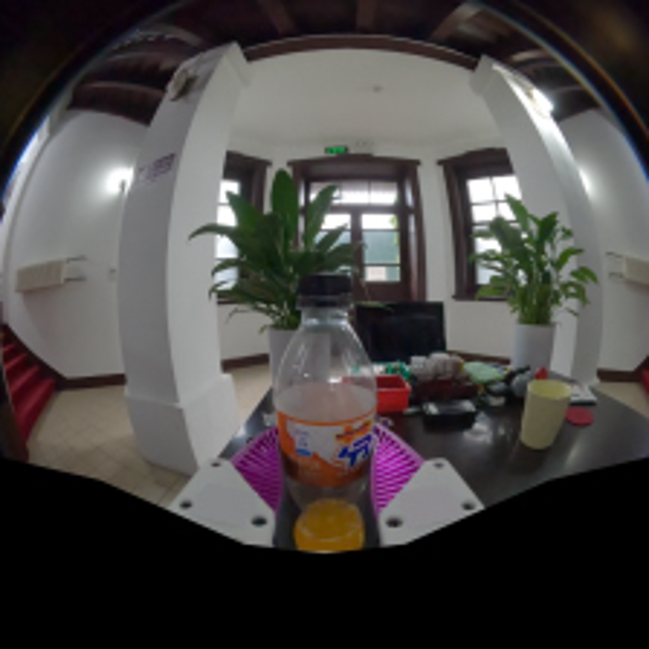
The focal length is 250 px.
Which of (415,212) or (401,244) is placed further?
(401,244)

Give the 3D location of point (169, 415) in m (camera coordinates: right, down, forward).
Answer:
(-0.778, 0.460, 1.017)

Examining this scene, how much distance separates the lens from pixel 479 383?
0.499 metres

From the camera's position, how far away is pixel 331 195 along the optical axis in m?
0.532

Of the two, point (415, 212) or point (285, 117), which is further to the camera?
point (415, 212)

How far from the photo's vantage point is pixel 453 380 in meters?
0.534

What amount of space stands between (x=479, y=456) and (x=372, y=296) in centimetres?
358.1

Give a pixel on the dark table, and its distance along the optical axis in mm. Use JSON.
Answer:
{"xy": [493, 459], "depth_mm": 264}

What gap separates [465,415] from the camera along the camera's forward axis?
400 mm

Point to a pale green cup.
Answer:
[546, 412]

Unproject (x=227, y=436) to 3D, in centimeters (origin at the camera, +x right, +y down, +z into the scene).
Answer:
(-63.7, 72.9, 143.1)

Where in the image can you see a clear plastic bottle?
(325, 407)

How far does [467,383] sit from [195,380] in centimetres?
125.5

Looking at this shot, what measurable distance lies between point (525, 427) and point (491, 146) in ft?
12.837

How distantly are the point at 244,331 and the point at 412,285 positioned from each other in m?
2.483

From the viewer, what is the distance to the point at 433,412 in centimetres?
41.5

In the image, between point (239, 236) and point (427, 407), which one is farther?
point (239, 236)

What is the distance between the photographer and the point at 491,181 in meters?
2.622

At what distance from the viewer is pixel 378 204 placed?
142.42 inches

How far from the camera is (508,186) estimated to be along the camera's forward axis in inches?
94.98
